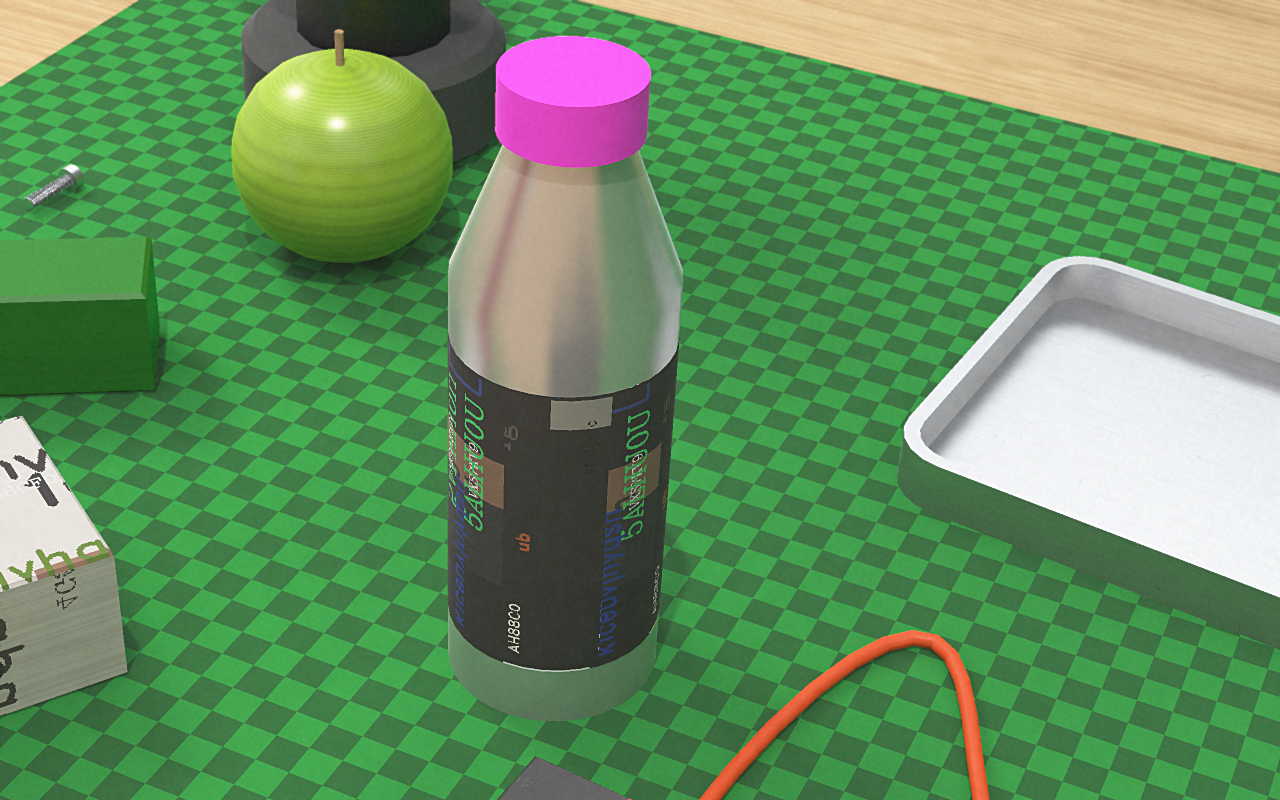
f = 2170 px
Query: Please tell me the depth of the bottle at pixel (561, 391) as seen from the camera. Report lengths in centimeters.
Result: 43.4 centimeters
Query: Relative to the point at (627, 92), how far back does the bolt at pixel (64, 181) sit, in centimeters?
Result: 24.6 centimeters
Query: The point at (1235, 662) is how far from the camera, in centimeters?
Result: 51.4 centimeters
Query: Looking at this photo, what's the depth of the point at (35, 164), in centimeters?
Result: 67.6 centimeters
